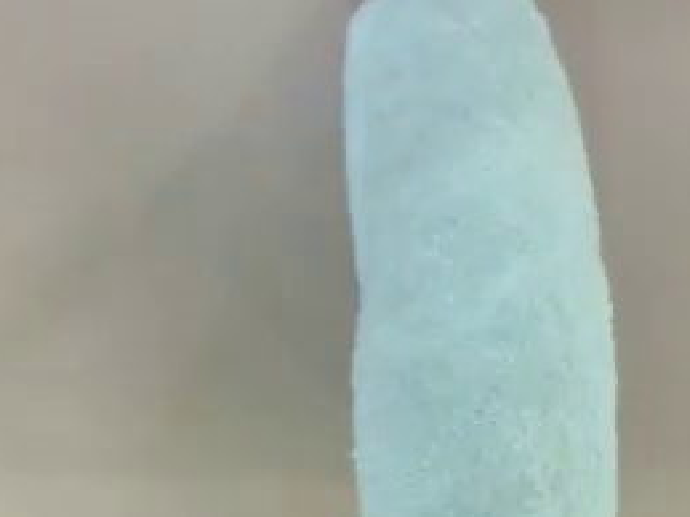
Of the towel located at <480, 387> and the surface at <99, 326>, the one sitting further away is the surface at <99, 326>.
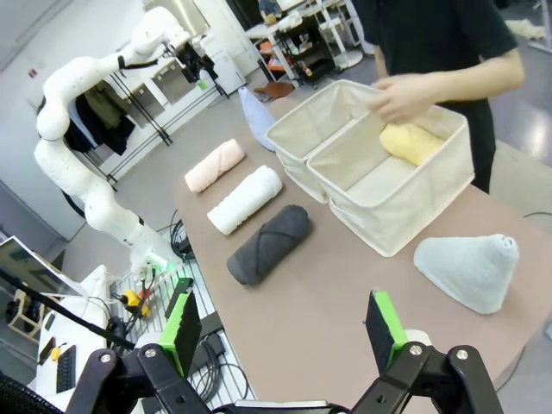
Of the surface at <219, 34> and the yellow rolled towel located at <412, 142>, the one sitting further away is the surface at <219, 34>.
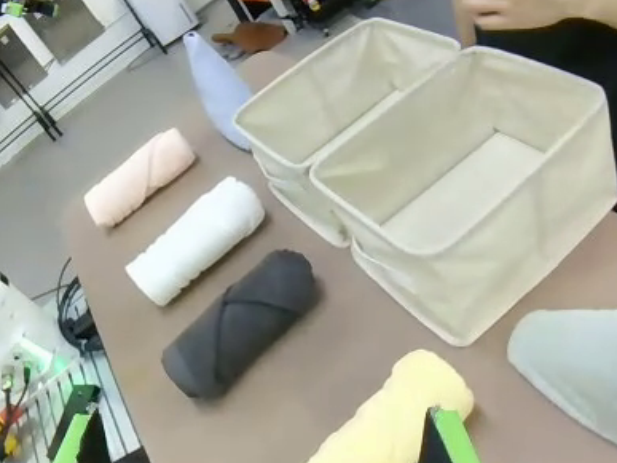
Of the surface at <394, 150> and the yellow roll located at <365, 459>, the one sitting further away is the surface at <394, 150>.
